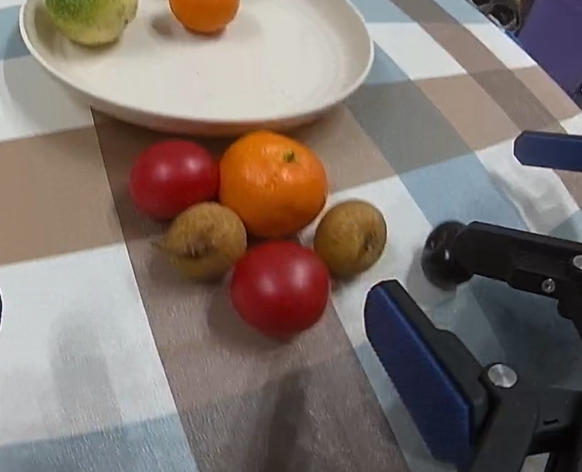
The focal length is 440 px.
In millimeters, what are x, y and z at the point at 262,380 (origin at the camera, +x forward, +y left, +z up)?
(163, 9, -56)

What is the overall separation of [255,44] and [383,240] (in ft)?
0.555

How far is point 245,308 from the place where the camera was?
6.16 inches

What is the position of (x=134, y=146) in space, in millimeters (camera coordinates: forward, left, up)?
(206, 78, 44)

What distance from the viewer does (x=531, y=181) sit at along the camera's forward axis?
0.927 ft

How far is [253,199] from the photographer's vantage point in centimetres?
17.3

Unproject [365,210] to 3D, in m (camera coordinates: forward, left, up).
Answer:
(0.183, -0.031, 0.010)

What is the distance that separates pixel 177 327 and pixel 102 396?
1.58 inches

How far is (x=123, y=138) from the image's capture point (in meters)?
0.207

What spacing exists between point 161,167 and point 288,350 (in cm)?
9.0

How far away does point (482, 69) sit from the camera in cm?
35.6

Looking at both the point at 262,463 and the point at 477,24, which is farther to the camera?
the point at 477,24

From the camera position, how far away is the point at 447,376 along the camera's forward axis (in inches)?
3.19

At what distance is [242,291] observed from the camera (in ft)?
0.512

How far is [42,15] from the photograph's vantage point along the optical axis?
0.215 meters

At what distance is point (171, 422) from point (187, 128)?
5.01 inches

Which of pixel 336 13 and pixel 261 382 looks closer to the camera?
pixel 261 382

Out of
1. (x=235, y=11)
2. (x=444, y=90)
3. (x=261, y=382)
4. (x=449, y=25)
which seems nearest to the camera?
(x=261, y=382)

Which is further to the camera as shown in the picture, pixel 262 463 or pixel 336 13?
pixel 336 13

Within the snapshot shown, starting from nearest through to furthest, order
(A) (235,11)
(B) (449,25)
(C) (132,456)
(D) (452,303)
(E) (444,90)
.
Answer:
(C) (132,456) < (D) (452,303) < (A) (235,11) < (E) (444,90) < (B) (449,25)

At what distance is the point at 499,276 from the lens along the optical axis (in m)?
0.180

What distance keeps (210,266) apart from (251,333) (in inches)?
1.28

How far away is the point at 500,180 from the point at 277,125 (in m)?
0.166
